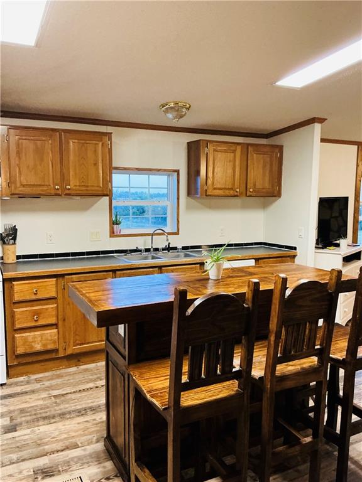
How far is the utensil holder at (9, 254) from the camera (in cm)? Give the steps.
Endpoints: (9, 244), (9, 263)
Actual size ≈ 17.9 cm
Apparent size = 263 - 244 = 19 px
Focal length ≈ 390 px
Distance from the camera = focal length · actual size / apparent size = 390 · 17.9 / 19 = 367.4 cm
